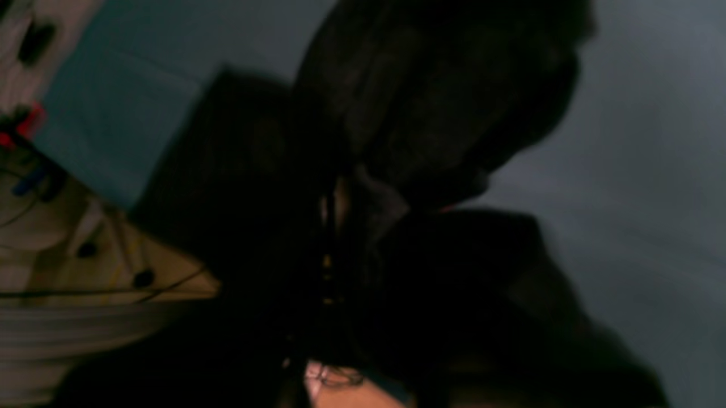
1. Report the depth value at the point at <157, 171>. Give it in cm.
36.2 cm
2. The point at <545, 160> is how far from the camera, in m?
0.223 m
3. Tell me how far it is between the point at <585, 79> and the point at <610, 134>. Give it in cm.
4.4 cm
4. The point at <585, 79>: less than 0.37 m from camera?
yes
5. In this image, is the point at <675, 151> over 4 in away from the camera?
yes
